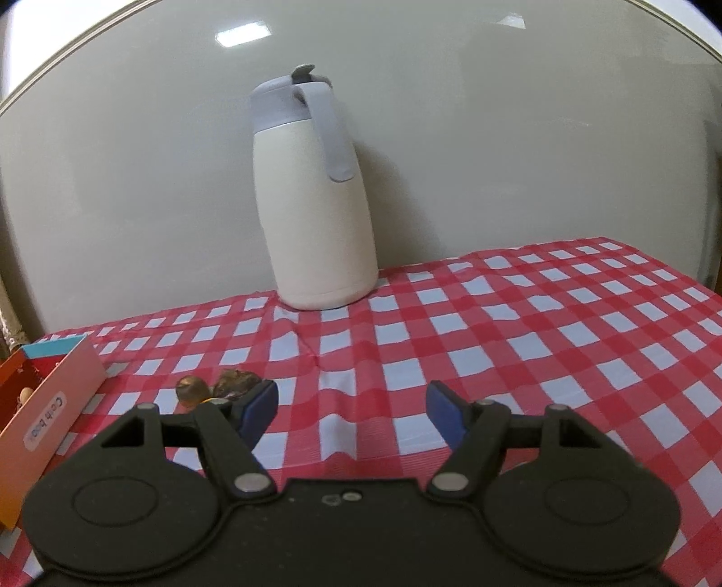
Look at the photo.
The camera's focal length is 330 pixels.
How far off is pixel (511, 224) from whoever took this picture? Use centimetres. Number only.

48.1

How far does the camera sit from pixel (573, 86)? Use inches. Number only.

15.1

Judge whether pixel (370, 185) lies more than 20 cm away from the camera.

yes

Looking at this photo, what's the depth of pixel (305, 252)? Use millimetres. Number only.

350

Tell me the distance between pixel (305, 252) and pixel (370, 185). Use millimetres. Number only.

171

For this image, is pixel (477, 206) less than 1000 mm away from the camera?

yes

